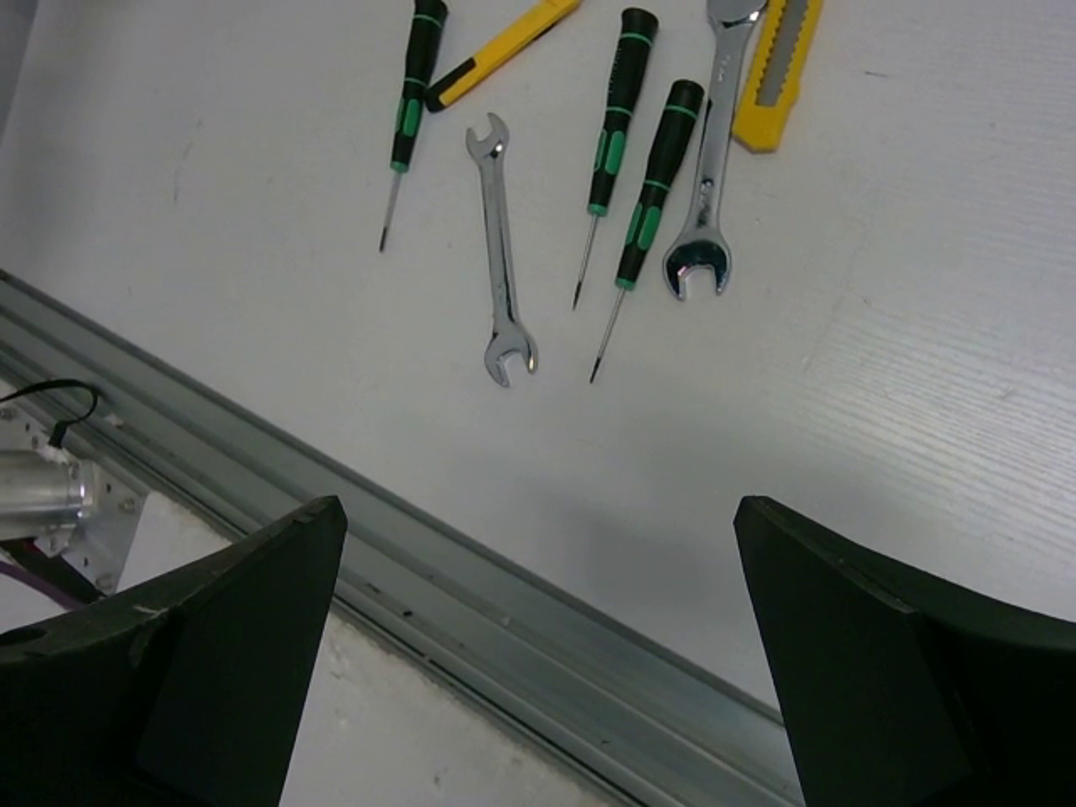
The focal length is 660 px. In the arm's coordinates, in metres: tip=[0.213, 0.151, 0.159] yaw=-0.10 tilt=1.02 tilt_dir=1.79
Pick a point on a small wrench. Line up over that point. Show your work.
Small wrench: pixel (510, 340)
Where the gripper would land: (711, 491)
Error right in the picture ≈ -0.101 m
Error up in the picture ≈ 0.079 m
Picture right, in the arm's axes = (cos(yaw), sin(yaw)) = (cos(-0.10), sin(-0.10)) = (0.995, -0.100)
Picture up, in the arm's axes = (-sin(yaw), cos(yaw)) = (0.100, 0.995)
Move = error right × picture right + error up × picture up = -0.101 × (0.995, -0.100) + 0.079 × (0.100, 0.995) = (-0.093, 0.089) m
Target = tip + move = (0.213, 0.151) + (-0.093, 0.089) = (0.120, 0.240) m
Length of the move = √((-0.093)² + 0.089²) = 0.129 m
Lined up before the move (within 0.02 m)? 0.129 ≥ 0.02, so no
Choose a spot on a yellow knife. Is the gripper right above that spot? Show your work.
Yellow knife: pixel (458, 84)
Where the gripper would land: (711, 491)
Error right in the picture ≈ -0.130 m
Error up in the picture ≈ 0.227 m
Picture right, in the arm's axes = (cos(yaw), sin(yaw)) = (cos(-0.10), sin(-0.10)) = (0.995, -0.100)
Picture up, in the arm's axes = (-sin(yaw), cos(yaw)) = (0.100, 0.995)
Move = error right × picture right + error up × picture up = -0.130 × (0.995, -0.100) + 0.227 × (0.100, 0.995) = (-0.107, 0.239) m
Target = tip + move = (0.213, 0.151) + (-0.107, 0.239) = (0.106, 0.390) m
Length of the move = √((-0.107)² + 0.239²) = 0.262 m
Lined up (within 0.02 m)? 0.262 ≥ 0.02, so no
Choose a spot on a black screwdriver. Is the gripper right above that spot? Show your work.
Black screwdriver: pixel (685, 96)
Where the gripper would land: (711, 491)
Error right in the picture ≈ -0.001 m
Error up in the picture ≈ 0.184 m
Picture right, in the arm's axes = (cos(yaw), sin(yaw)) = (cos(-0.10), sin(-0.10)) = (0.995, -0.100)
Picture up, in the arm's axes = (-sin(yaw), cos(yaw)) = (0.100, 0.995)
Move = error right × picture right + error up × picture up = -0.001 × (0.995, -0.100) + 0.184 × (0.100, 0.995) = (0.017, 0.183) m
Target = tip + move = (0.213, 0.151) + (0.017, 0.183) = (0.230, 0.334) m
Length of the move = √(0.017² + 0.183²) = 0.184 m
Lined up (within 0.02 m)? 0.184 ≥ 0.02, so no
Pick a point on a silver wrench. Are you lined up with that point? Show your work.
Silver wrench: pixel (700, 247)
Where the gripper would land: (711, 491)
Error right in the picture ≈ 0.000 m
Error up in the picture ≈ 0.114 m
Picture right, in the arm's axes = (cos(yaw), sin(yaw)) = (cos(-0.10), sin(-0.10)) = (0.995, -0.100)
Picture up, in the arm's axes = (-sin(yaw), cos(yaw)) = (0.100, 0.995)
Move = error right × picture right + error up × picture up = 0.000 × (0.995, -0.100) + 0.114 × (0.100, 0.995) = (0.011, 0.113) m
Target = tip + move = (0.213, 0.151) + (0.011, 0.113) = (0.224, 0.264) m
Length of the move = √(0.011² + 0.113²) = 0.114 m
Lined up (within 0.02 m)? 0.114 ≥ 0.02, so no
